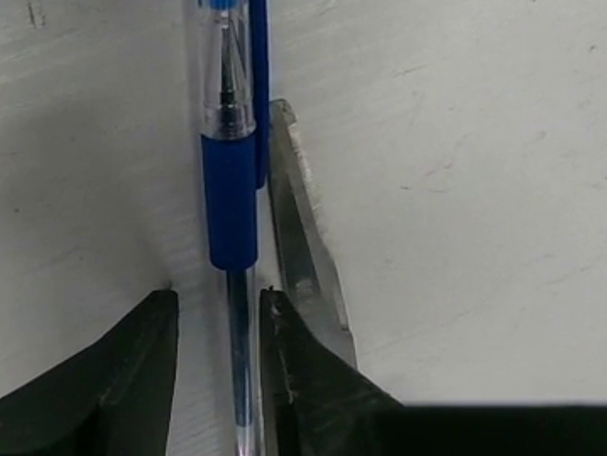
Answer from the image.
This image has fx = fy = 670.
Input: Which of the thin blue pen and the spot at (513, 86) is at the front, depth-wise? Write not visible for anything that's not in the picture.
Output: the thin blue pen
Input: I want to know how far the spot at (112, 206) is from the camera. A rough figure will do.
Output: 0.13 m
Input: Does the spot at (109, 76) or the spot at (330, 166) sit farther from the camera?
Output: the spot at (330, 166)
